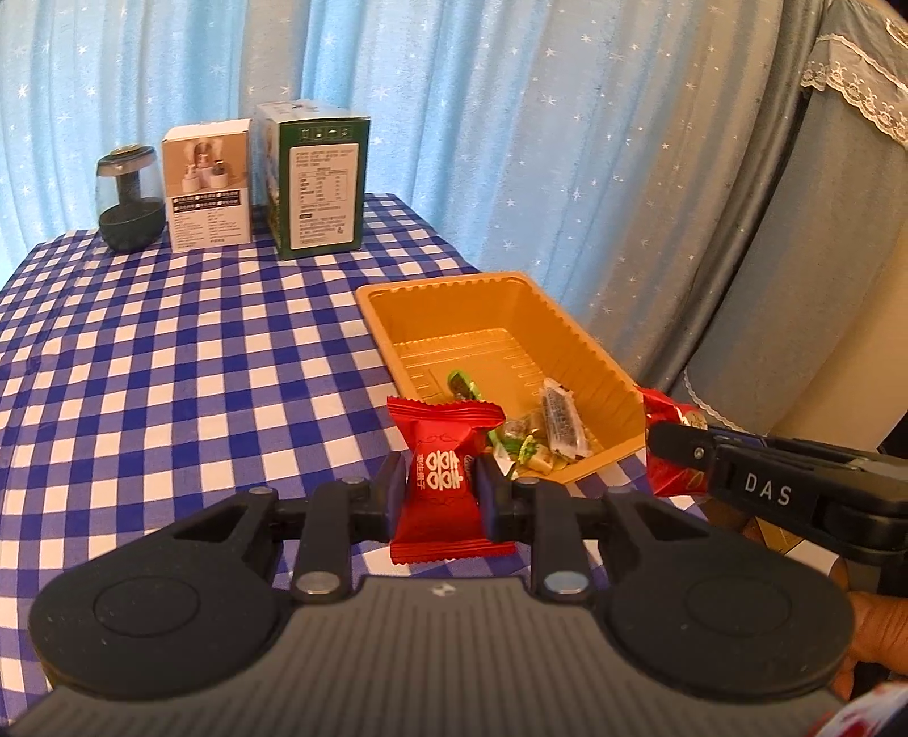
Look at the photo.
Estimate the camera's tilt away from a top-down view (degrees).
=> roughly 48 degrees
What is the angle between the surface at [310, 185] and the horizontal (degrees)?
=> roughly 88 degrees
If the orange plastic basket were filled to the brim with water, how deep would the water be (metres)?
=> roughly 0.06 m
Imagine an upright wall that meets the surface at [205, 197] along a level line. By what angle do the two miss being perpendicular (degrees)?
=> roughly 87 degrees
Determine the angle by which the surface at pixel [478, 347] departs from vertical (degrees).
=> roughly 88 degrees
